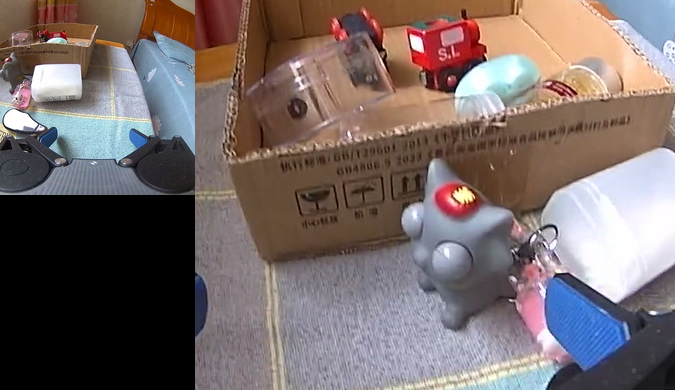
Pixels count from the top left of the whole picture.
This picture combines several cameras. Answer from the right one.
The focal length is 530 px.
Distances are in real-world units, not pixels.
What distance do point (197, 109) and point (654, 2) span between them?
85.7 centimetres

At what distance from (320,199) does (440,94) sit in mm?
143

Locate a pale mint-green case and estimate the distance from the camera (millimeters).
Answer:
(499, 81), 311 millimeters

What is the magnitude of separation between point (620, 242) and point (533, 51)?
0.771 ft

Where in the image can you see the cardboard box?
[460, 161]

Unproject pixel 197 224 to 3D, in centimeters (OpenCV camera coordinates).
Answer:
(-14.3, 1.9, 29.7)

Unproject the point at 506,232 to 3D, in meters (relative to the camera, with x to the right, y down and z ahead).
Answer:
(0.030, 0.016, 0.221)

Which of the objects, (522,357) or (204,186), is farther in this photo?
(204,186)

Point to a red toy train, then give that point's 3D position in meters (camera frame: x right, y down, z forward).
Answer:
(444, 46), at (0.008, -0.101, 0.352)

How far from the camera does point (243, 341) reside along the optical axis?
9.65 inches

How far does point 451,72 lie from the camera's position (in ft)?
1.194

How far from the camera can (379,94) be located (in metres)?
0.290

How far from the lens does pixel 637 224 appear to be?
0.249 m

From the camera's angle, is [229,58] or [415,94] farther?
[229,58]

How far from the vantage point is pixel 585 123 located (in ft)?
0.891

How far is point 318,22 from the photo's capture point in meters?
0.438

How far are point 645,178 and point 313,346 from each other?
7.53 inches

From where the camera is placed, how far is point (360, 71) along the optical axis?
0.937 feet

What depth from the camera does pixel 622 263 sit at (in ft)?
0.786

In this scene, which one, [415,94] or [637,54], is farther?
[415,94]
